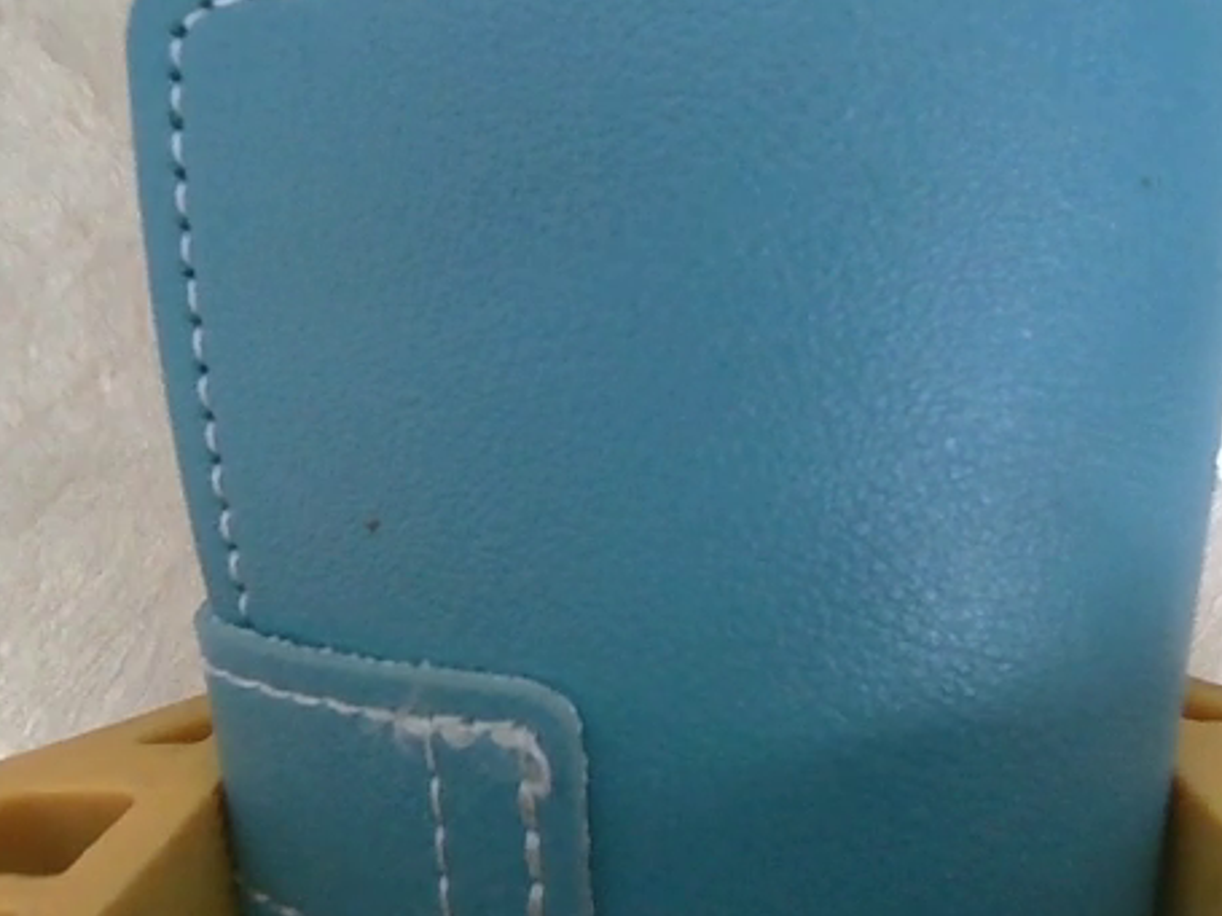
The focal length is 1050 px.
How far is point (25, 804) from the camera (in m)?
0.071
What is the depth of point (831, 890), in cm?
6.1
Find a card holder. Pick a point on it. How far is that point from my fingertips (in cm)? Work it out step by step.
Where the fingertips would meet: at (683, 716), depth: about 9.4 cm
Card holder: at (713, 423), depth: about 5.6 cm
Forward = object depth - fingertip depth = 5.6 - 9.4 = -3.8 cm
Right of the fingertips: about 0.1 cm
Down from the fingertips: about -3.0 cm
Straight-line distance = sqrt(forward^2 + right^2 + down^2) = sqrt((-3.8)^2 + 0.1^2 + (-3.0)^2) = 4.8 cm
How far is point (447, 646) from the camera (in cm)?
6.1
